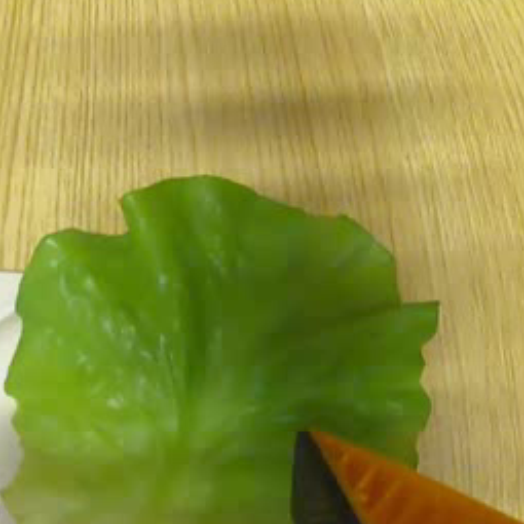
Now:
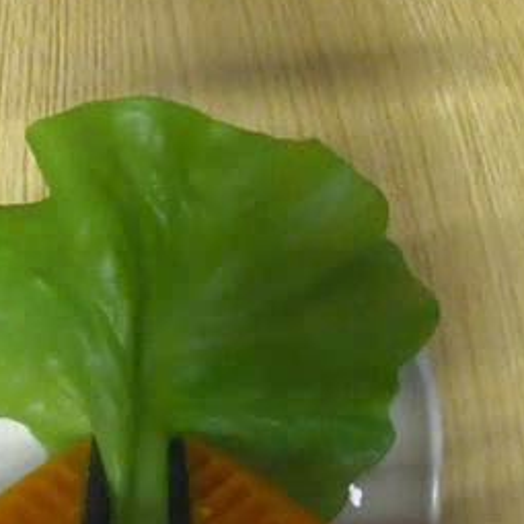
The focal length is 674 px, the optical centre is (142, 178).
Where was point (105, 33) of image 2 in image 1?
[128, 96]
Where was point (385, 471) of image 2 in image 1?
hidden
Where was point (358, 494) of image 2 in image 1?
hidden
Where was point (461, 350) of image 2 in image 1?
hidden
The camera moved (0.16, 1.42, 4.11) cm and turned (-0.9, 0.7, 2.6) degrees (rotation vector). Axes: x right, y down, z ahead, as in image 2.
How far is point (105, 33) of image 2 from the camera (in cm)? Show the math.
Match in image 1: (128, 96)
Lens distortion: too large to triangulate
Depth ≈ 21.5 cm
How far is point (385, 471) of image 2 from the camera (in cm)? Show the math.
Match in image 1: hidden, so can't triangulate
Depth ≈ 14.3 cm
